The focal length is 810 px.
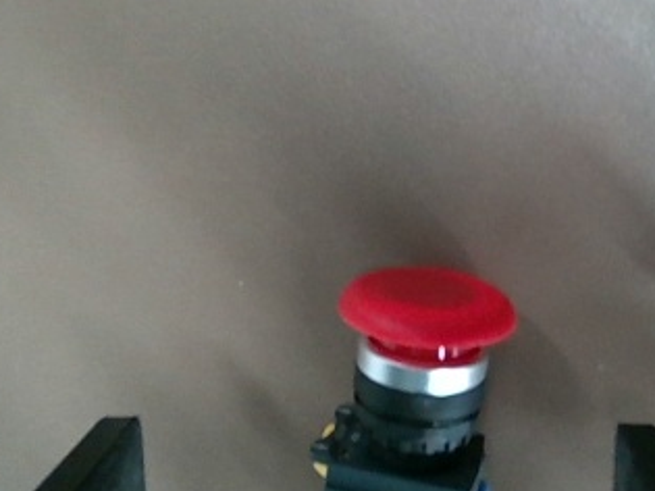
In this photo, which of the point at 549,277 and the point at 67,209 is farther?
the point at 67,209

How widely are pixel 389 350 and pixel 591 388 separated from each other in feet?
0.175

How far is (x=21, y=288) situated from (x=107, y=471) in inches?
3.85

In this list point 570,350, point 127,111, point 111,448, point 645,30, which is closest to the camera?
point 111,448

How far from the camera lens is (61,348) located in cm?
22.9

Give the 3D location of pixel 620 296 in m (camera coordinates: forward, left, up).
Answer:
(0.184, -0.069, -0.012)

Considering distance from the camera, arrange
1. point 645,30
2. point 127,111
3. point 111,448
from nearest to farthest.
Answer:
point 111,448
point 645,30
point 127,111

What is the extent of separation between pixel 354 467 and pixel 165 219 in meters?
0.079

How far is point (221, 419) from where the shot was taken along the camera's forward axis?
0.220 metres

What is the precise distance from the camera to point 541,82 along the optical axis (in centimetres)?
17.9

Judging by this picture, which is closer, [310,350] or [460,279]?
[460,279]

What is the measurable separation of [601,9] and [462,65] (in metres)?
0.034

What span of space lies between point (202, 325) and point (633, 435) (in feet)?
0.378

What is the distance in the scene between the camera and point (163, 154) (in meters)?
0.210

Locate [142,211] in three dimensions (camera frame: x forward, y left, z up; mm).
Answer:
(215, 47, 9)

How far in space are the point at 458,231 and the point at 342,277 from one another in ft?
0.103

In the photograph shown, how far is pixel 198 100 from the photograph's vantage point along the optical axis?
0.204m

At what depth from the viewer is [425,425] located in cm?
17.4

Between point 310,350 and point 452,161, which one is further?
point 310,350

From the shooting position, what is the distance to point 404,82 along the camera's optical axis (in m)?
0.188

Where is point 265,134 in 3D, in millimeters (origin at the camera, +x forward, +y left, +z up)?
(201, 15, 28)

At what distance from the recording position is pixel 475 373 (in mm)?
173

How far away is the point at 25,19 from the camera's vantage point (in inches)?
8.42
